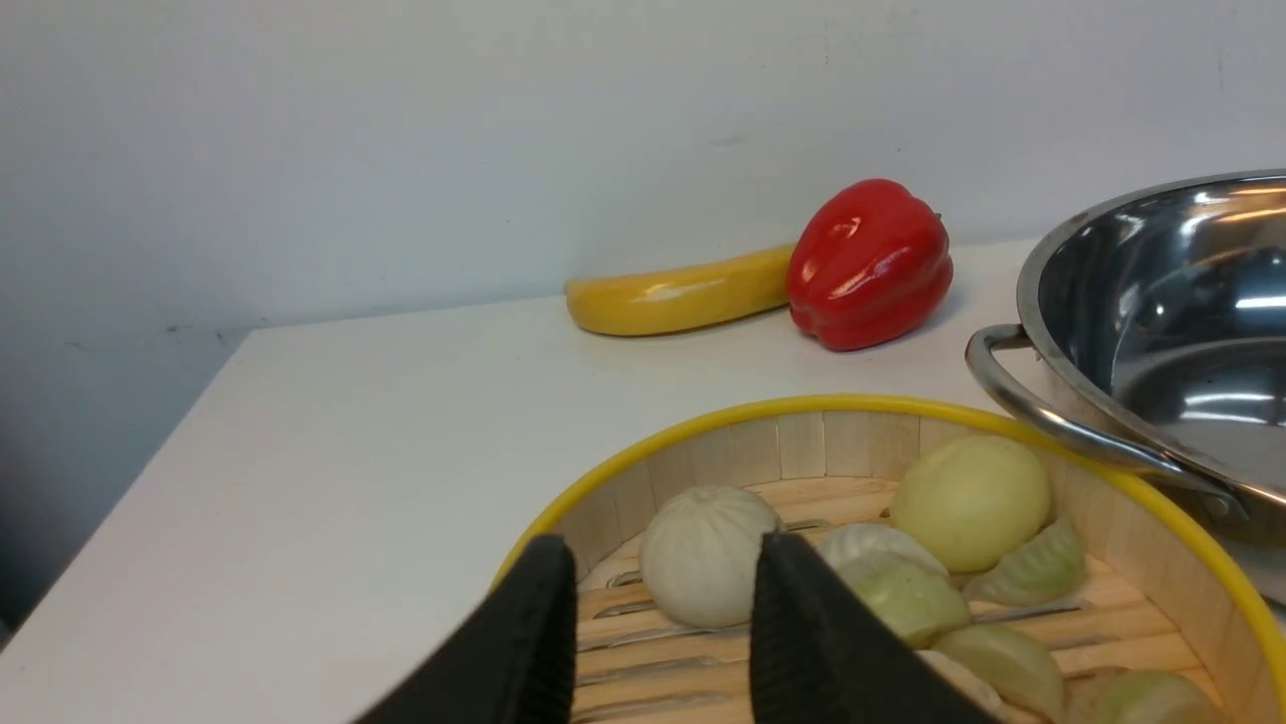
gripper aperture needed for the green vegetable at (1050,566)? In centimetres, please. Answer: 2.0
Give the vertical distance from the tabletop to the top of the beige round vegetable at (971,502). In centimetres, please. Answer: 5.9
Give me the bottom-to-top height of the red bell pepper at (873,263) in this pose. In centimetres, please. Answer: 7.3
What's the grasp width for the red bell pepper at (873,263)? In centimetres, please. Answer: 8.1
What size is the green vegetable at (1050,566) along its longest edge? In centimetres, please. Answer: 3.7
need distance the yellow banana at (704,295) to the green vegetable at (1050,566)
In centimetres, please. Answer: 26.3
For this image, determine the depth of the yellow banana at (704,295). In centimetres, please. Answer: 51.8
